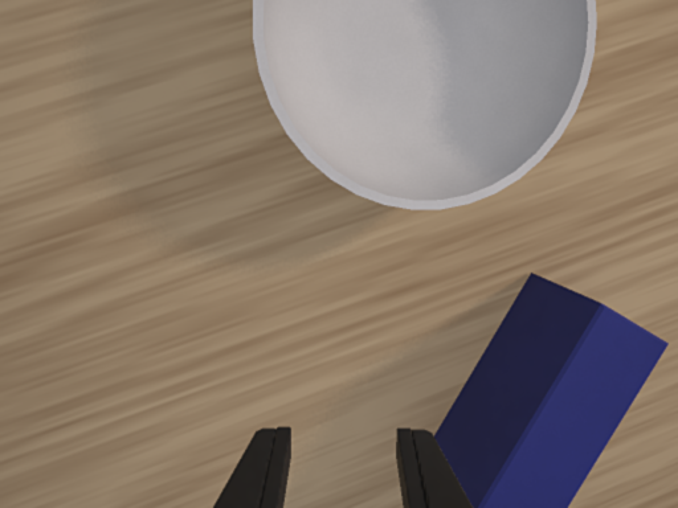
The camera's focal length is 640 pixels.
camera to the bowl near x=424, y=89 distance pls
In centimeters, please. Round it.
22 cm
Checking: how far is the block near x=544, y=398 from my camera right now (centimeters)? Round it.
20 cm
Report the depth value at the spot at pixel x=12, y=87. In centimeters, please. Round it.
20 cm
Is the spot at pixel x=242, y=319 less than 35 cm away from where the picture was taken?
Yes
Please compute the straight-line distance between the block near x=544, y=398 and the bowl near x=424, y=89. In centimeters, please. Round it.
11 cm
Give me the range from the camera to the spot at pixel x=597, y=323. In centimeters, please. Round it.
20 cm
